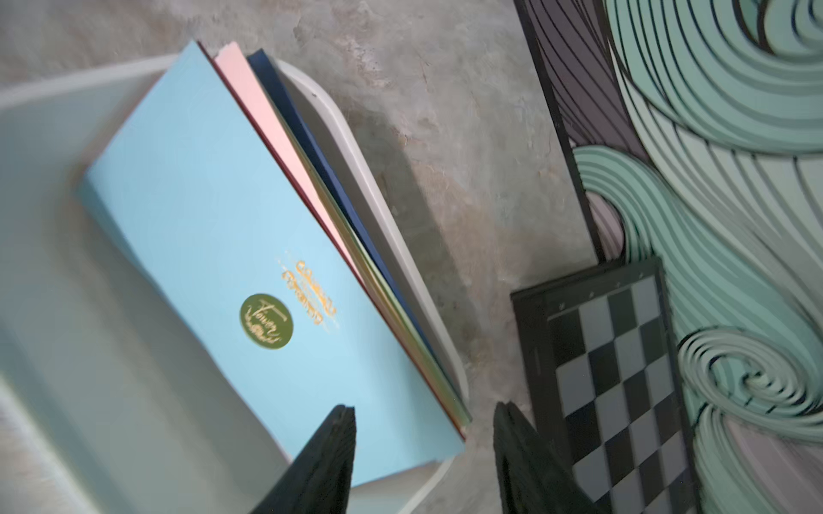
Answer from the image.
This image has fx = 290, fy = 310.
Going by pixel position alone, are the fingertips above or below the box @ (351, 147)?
Below.

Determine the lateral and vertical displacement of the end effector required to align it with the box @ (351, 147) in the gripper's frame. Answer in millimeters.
Left 37 mm, up 67 mm.

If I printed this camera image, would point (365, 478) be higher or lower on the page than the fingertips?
Lower.

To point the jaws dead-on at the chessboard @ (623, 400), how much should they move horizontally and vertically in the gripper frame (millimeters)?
Right 193 mm, down 153 mm.

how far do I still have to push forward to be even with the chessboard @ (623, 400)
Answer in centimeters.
13 cm.

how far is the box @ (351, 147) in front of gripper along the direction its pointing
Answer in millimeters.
94 mm.

